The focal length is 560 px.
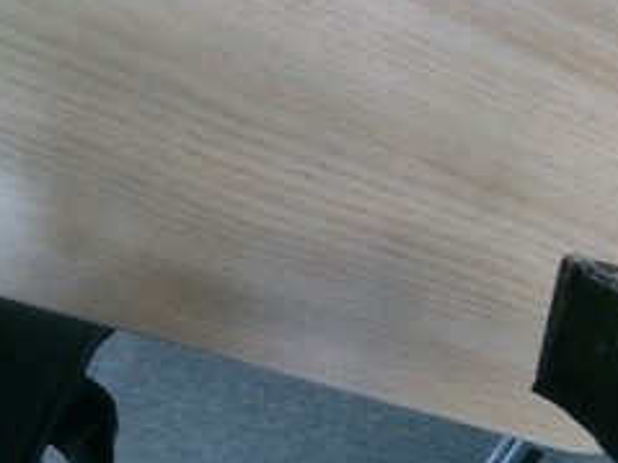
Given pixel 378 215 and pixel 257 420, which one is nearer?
pixel 378 215

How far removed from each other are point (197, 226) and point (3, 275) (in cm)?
3.9

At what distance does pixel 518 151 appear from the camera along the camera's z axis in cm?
11.3

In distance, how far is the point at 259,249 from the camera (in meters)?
0.111

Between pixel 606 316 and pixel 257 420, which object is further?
pixel 257 420

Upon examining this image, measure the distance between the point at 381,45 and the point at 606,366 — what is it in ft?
0.200

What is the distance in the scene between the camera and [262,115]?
101 mm

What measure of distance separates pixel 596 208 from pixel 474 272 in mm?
27

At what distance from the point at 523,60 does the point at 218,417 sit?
2.228 ft

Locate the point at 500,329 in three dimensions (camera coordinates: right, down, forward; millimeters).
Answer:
(41, 22, 129)

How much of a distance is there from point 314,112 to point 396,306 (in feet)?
0.148

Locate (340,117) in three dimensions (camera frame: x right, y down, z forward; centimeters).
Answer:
(0.5, -2.0, 10.4)

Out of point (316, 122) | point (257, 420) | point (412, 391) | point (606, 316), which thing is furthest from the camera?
point (257, 420)

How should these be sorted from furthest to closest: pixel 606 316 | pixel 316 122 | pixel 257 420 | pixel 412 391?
pixel 257 420 → pixel 412 391 → pixel 316 122 → pixel 606 316

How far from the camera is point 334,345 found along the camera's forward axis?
0.402ft

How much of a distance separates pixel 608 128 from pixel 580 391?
0.177ft

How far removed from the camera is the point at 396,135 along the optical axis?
0.107 metres

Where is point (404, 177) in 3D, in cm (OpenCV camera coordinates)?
(1.8, -1.0, 11.1)

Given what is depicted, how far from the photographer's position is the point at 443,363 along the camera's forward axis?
0.425 feet

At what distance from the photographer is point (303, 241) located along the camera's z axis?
0.367 feet

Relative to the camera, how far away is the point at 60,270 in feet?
0.343

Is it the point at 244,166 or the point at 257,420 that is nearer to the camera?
the point at 244,166

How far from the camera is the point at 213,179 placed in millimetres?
104
